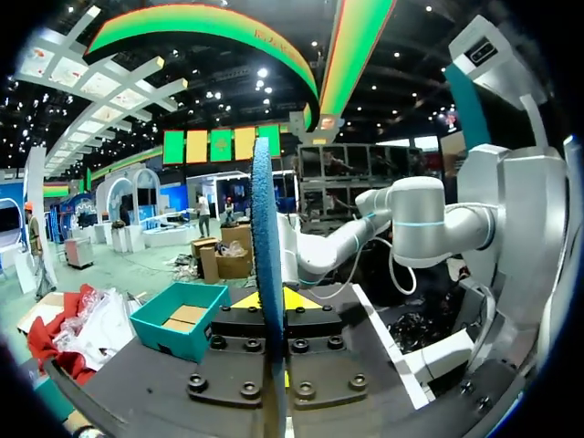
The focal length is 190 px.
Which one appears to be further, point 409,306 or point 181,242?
point 181,242

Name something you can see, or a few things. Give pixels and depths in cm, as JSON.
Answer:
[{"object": "insole", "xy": [266, 265], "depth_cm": 8.0}]

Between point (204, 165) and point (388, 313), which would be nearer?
point (388, 313)

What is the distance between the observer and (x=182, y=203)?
666.6 cm

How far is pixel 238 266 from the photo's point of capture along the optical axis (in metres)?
2.956

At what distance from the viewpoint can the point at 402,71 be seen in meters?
3.859

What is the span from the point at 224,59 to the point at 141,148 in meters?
5.767

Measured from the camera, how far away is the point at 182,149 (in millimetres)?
6495

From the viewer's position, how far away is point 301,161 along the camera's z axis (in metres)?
2.253

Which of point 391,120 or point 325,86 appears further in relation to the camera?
point 391,120

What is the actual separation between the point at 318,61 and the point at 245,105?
3276 mm

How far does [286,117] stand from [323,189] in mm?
6025

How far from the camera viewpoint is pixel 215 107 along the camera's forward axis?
6282 millimetres

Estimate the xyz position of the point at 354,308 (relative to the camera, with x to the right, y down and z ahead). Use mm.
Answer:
(322, 419, 769)

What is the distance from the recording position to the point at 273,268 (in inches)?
3.17

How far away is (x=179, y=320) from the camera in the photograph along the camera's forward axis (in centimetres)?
69.7

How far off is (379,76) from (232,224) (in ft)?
20.309

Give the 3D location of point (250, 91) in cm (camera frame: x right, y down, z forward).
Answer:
(-114.7, -431.5, 558.0)
